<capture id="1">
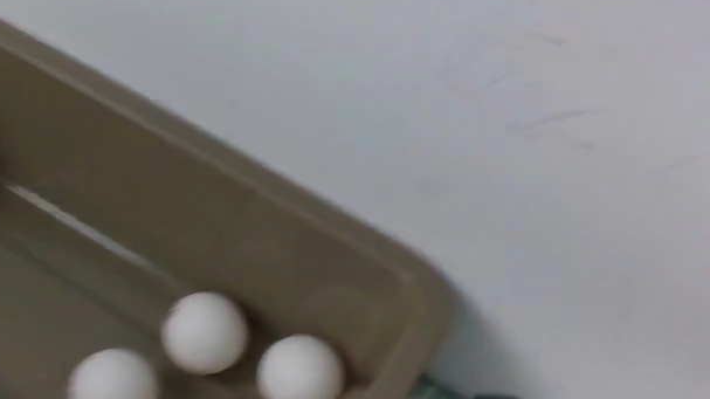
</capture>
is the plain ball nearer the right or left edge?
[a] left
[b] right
a
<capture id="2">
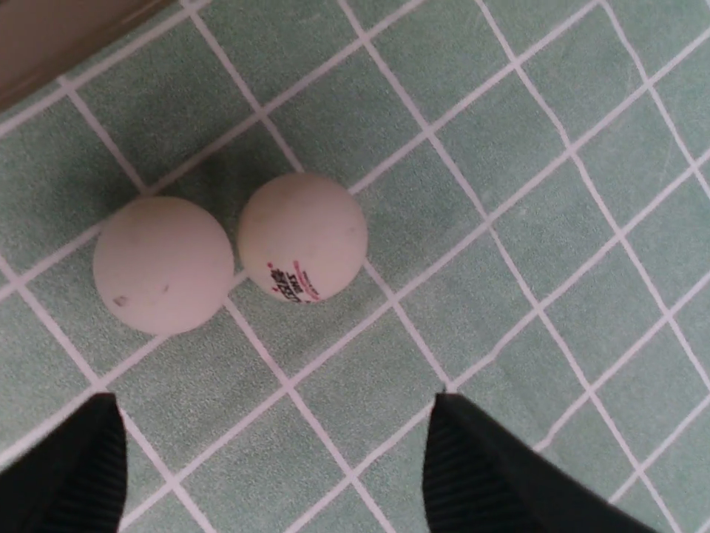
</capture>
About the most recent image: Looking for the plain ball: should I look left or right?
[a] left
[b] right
a
